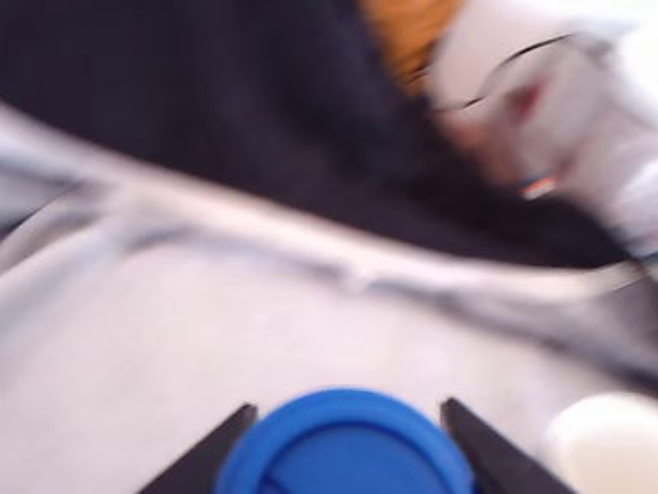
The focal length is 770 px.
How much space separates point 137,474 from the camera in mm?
301

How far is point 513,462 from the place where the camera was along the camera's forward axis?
10.6 centimetres

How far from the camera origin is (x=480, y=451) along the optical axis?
0.108m

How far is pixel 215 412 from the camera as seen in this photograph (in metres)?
0.338
